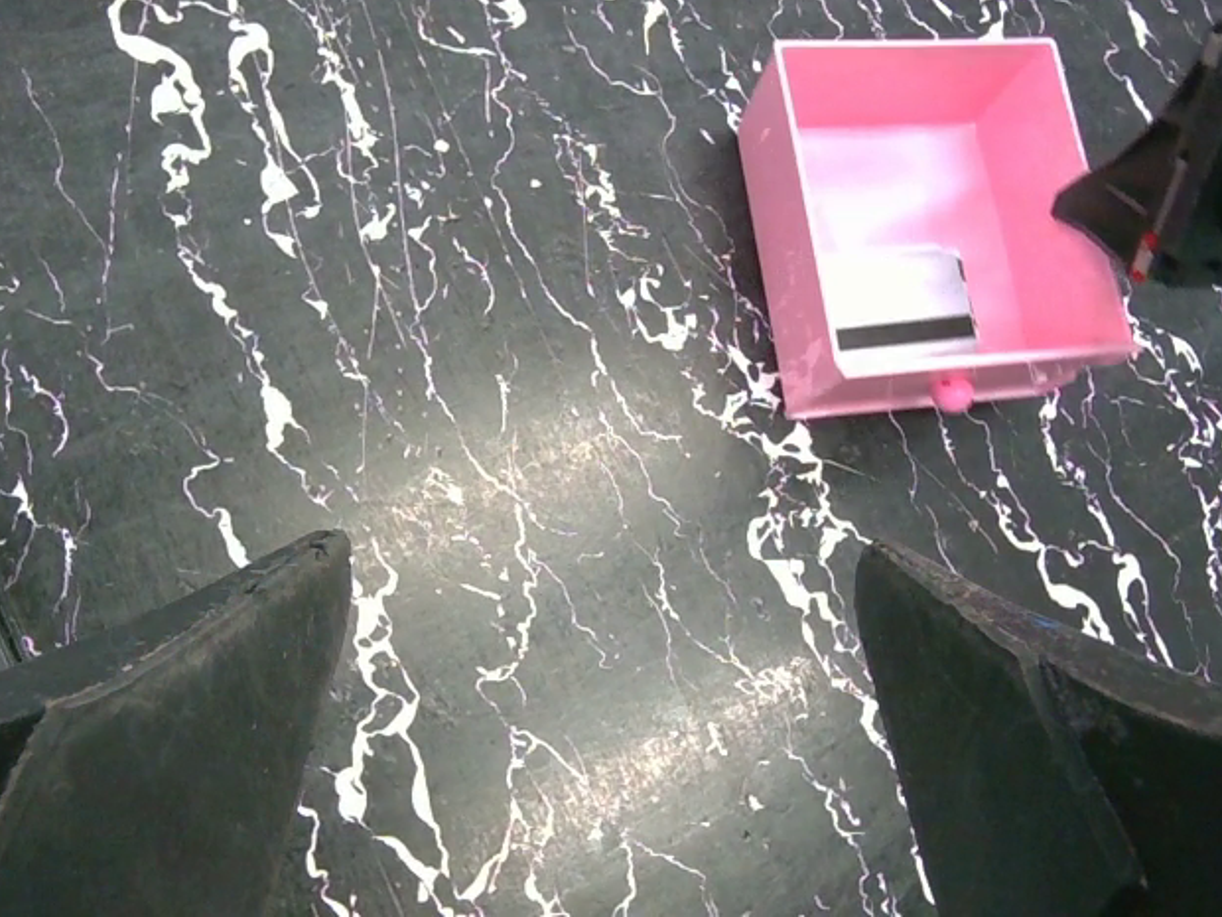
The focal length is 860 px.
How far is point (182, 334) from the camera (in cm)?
36.7
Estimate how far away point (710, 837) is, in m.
0.381
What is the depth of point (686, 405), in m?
0.423
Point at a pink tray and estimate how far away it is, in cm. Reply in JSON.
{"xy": [909, 142], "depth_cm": 47.9}
